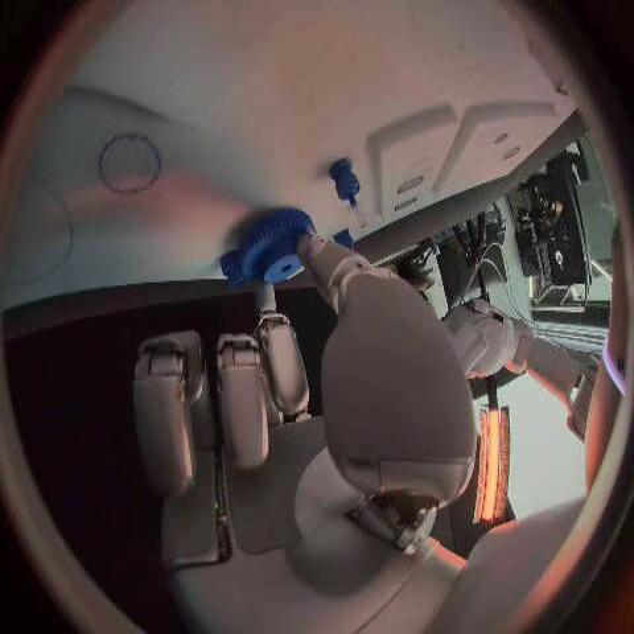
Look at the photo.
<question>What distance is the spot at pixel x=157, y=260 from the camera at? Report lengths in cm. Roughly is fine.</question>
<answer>Roughly 9 cm from the viewpoint.</answer>
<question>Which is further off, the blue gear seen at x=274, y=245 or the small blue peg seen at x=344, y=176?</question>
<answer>The blue gear.</answer>
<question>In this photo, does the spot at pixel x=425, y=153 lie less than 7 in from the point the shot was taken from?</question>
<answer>yes</answer>
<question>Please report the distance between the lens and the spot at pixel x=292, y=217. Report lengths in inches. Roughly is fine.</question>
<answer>That's 4 in.</answer>
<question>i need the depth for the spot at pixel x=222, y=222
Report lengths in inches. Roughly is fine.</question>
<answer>It's about 4 in away.</answer>
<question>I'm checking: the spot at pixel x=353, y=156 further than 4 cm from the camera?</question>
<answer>yes</answer>
